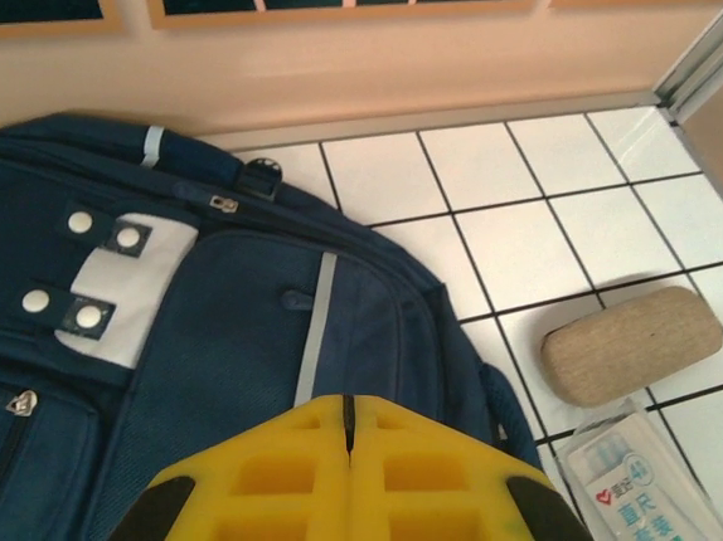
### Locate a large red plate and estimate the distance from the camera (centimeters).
I can't spot any large red plate.

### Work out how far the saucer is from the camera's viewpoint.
I can't see the saucer here.

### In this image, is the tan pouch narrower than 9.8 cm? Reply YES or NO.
YES

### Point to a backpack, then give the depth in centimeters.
(190, 352), 30.0 cm

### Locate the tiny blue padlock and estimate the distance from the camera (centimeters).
I can't tell, because I don't see any tiny blue padlock.

